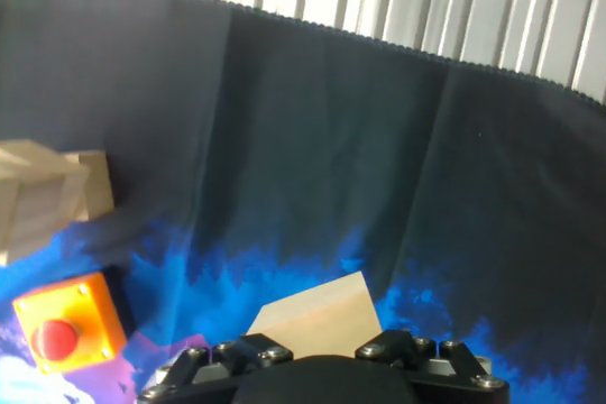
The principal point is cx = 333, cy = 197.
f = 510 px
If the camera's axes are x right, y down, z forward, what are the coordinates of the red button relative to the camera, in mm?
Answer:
(-244, 124, 446)
